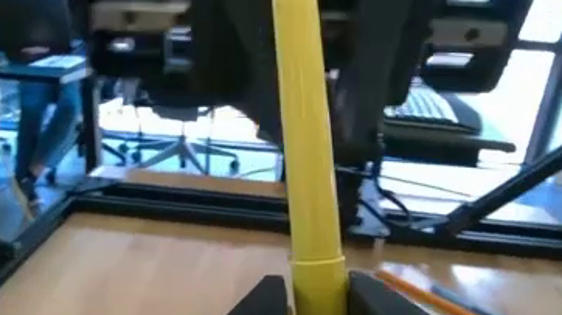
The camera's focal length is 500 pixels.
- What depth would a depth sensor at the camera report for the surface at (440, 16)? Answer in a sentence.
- The distance between the lens and the surface at (440, 16) is 214 millimeters.
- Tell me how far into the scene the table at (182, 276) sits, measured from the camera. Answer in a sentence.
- The distance between the camera and the table at (182, 276) comes out to 535 millimeters.
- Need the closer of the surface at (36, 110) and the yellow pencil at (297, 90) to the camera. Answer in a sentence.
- The nearer to the camera, of the surface at (36, 110) and the yellow pencil at (297, 90), is the yellow pencil at (297, 90).
